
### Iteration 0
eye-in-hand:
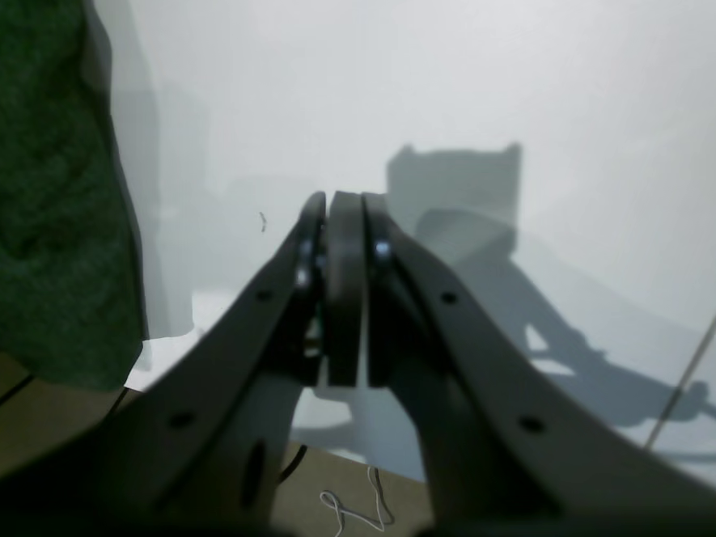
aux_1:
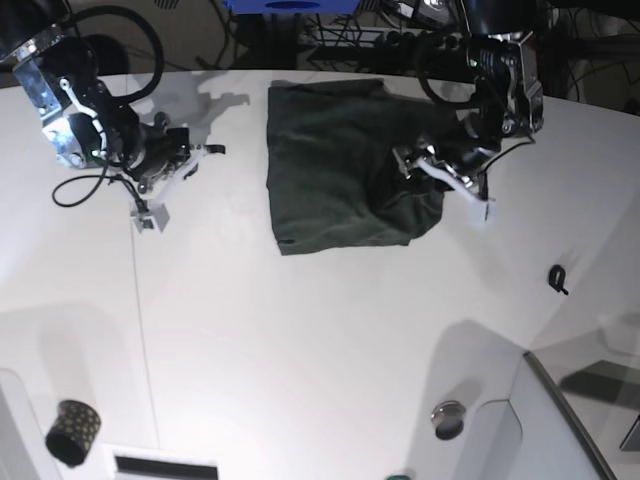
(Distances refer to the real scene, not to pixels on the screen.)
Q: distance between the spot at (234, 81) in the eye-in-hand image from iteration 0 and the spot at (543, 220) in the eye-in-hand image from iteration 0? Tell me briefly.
Approximately 10.0 cm.

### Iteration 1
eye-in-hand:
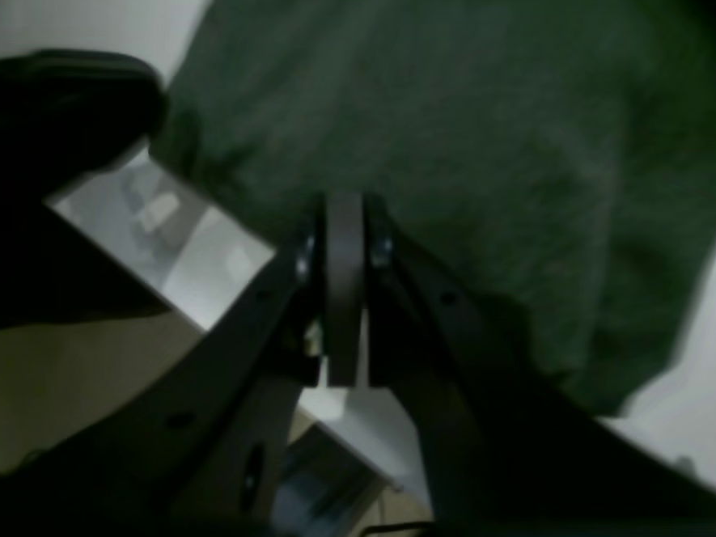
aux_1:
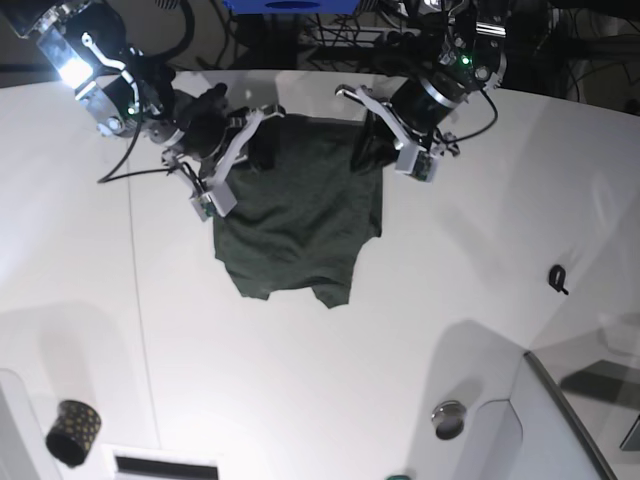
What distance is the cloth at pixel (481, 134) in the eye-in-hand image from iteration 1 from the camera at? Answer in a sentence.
The depth is 16.3 cm.
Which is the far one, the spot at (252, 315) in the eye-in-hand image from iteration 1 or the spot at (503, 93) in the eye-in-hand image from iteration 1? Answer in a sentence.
That's the spot at (503, 93) in the eye-in-hand image from iteration 1.
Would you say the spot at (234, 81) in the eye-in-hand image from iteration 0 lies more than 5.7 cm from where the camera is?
yes
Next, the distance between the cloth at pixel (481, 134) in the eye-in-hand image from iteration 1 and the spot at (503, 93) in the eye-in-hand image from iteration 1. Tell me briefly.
Close to 1.6 cm.
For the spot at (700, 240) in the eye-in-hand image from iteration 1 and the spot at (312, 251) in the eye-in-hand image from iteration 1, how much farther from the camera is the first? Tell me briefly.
Just about 4.0 cm.
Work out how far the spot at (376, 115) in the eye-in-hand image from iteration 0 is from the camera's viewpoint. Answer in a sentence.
Its depth is about 12.7 cm.
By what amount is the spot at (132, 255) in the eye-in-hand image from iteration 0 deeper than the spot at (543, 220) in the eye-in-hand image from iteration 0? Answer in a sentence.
That's about 4.3 cm.
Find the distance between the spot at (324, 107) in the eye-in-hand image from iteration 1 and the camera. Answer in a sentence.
The spot at (324, 107) in the eye-in-hand image from iteration 1 sits about 18.9 cm away.
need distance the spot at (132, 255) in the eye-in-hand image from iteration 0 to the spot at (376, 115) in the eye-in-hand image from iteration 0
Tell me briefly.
10.8 cm
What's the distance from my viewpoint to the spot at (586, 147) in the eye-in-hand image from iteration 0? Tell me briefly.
11.6 cm, roughly.
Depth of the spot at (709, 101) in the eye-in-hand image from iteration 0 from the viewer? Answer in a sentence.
That's 10.5 cm.
